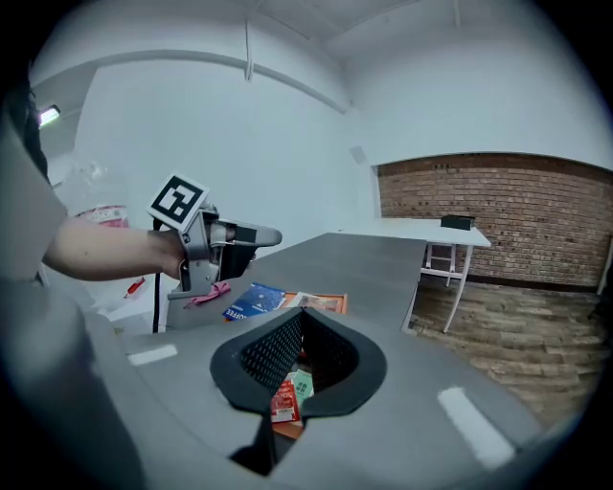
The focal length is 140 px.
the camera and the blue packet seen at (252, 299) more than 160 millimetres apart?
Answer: yes
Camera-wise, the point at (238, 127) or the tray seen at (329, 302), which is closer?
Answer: the tray seen at (329, 302)
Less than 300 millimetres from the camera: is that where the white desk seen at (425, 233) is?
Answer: no
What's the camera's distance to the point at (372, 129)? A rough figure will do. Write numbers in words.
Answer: one thousand three hundred twenty millimetres
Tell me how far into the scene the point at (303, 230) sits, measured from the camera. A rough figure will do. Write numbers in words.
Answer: one thousand sixty millimetres
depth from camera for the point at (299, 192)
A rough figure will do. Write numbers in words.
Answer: one thousand eight millimetres
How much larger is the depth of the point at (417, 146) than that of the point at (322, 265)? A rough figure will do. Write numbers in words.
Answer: four hundred forty-seven millimetres
